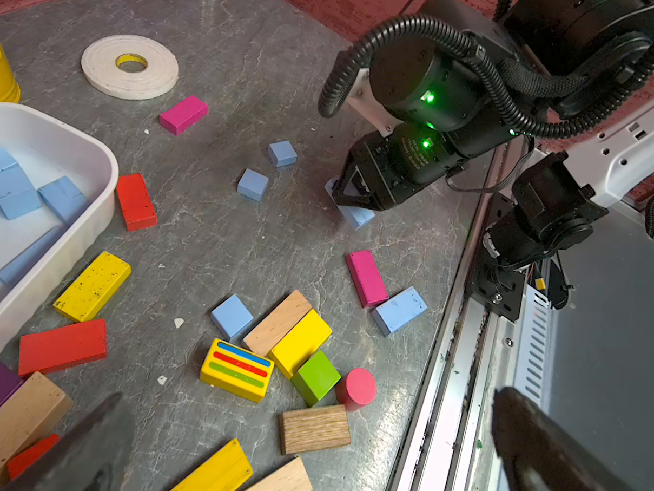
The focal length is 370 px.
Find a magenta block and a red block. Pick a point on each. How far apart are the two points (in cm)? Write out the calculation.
Magenta block: pixel (185, 115), depth ≈ 48.3 cm
Red block: pixel (73, 345), depth ≈ 30.2 cm
Gap in the image plane ≈ 22.0 cm
Depth gap = 48.3 − 30.2 = 18.1 cm
Distance = √(gap in the image plane² + depth gap²) = √(22.0² + 18.1²) = 28.5 cm
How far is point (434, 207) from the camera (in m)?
0.538
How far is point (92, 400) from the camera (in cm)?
29.7
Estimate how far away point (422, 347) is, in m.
0.406
